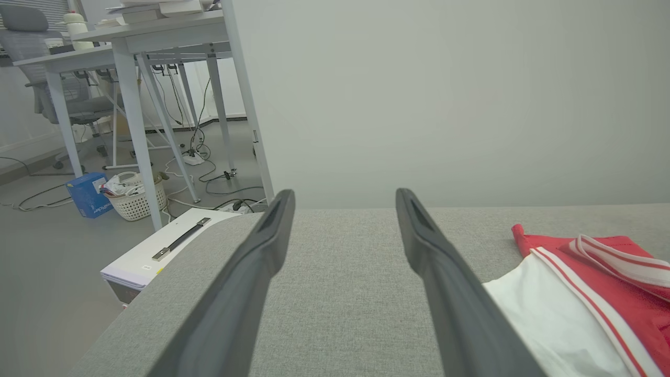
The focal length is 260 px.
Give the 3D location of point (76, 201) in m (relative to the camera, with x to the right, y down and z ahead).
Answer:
(-1.287, 0.108, 1.221)

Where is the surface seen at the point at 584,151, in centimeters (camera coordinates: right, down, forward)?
(55.2, -6.2, 53.9)

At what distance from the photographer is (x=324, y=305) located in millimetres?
281

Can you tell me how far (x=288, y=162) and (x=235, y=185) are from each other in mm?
906

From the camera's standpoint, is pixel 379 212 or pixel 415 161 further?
pixel 415 161

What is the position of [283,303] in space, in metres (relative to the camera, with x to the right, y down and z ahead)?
(-0.057, 0.141, 0.289)

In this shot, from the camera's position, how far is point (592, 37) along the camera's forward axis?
0.451 m

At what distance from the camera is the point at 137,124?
876 mm

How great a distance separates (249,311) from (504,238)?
389 mm

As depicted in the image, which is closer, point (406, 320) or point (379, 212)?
point (406, 320)

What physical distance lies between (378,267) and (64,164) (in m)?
2.802

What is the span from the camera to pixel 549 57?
1.574ft

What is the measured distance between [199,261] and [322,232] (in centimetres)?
19.0

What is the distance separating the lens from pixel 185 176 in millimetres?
1263

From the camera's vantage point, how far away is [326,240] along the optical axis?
38.4cm

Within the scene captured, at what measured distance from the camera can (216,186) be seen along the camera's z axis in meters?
1.481

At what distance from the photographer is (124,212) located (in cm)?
116.2

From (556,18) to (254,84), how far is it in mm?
636

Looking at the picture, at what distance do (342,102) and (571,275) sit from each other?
1.649 feet

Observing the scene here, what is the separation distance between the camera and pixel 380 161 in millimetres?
647

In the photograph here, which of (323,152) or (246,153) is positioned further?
(246,153)

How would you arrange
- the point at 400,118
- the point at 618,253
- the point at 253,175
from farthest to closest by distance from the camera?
the point at 253,175
the point at 400,118
the point at 618,253

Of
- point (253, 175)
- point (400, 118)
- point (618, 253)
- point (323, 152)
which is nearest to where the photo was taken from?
point (618, 253)
